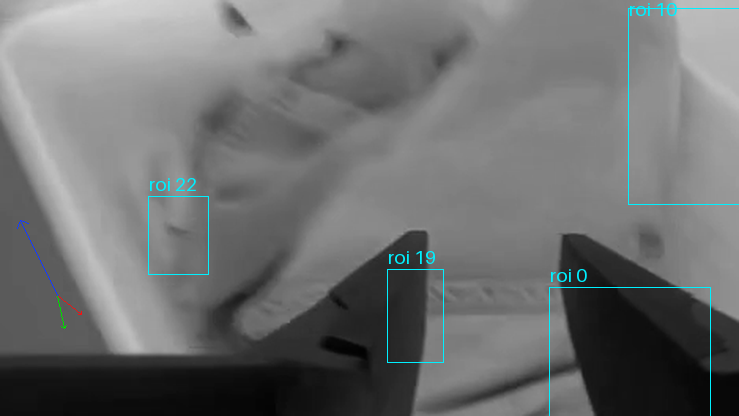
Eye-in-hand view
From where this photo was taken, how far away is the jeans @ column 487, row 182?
approximately 10.9 inches
